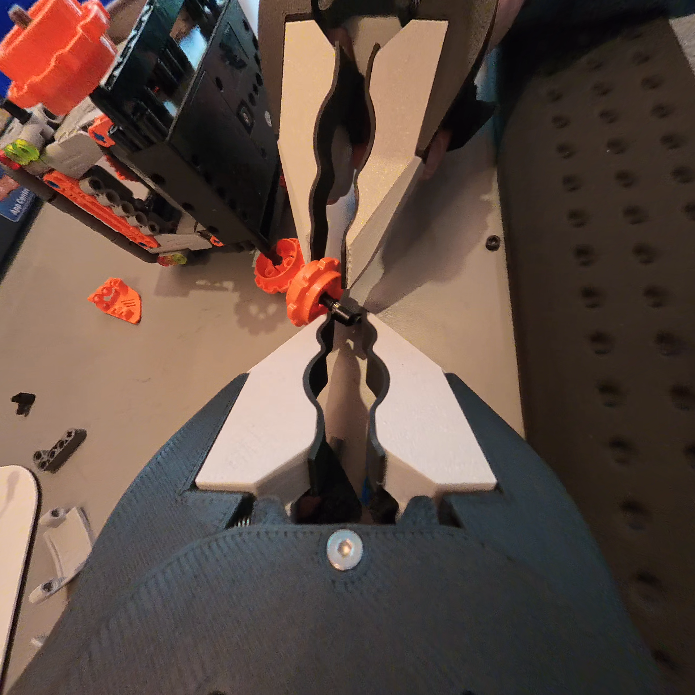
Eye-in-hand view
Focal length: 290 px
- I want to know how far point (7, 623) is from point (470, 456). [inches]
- 11 in
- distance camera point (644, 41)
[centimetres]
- 17 cm
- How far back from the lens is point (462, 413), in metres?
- 0.08 m
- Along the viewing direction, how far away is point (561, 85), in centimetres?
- 17 cm
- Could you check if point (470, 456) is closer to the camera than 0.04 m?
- no
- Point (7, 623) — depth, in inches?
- 6 in
